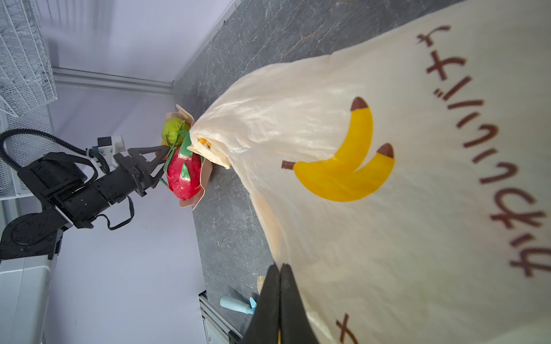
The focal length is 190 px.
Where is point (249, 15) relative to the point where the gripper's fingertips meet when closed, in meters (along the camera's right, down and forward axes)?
(-0.050, -0.298, 0.246)

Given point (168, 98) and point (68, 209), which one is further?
point (168, 98)

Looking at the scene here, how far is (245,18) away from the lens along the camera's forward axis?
13.66 inches

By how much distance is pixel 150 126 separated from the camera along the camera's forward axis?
2.169ft

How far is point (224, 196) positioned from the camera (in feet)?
1.62

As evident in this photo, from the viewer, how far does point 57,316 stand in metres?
0.49

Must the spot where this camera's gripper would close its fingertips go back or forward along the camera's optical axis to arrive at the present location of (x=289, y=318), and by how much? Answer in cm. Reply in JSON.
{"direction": "back", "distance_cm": 3.2}

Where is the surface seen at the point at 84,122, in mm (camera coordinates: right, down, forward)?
(-549, -115, 546)

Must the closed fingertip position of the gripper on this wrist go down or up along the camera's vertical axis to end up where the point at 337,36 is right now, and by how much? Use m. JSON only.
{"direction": "up", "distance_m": 0.197}

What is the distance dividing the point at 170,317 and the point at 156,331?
46 mm

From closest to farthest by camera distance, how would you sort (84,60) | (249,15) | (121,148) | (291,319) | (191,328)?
(291,319)
(249,15)
(121,148)
(84,60)
(191,328)

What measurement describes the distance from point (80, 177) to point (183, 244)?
40.6cm

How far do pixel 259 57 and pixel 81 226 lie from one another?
0.44 meters

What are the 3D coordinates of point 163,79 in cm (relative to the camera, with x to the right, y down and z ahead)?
(-38.1, -27.0, 64.2)

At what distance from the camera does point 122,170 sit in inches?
15.95

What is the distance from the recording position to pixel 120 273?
0.57 meters

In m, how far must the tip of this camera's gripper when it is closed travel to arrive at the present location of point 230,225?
0.42

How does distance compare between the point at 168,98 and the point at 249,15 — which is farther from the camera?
the point at 168,98

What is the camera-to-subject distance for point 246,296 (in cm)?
47.8

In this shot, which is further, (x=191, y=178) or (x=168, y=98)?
(x=168, y=98)

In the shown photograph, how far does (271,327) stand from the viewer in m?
0.06

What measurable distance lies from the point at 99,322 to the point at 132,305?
0.07 metres

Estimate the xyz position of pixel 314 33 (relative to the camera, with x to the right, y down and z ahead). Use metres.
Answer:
(0.049, -0.164, 0.256)

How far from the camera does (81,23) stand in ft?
1.28

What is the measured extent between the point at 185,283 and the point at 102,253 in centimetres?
27.6

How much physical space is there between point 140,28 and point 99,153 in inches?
10.67

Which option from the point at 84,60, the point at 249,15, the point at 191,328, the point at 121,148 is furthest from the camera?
the point at 191,328
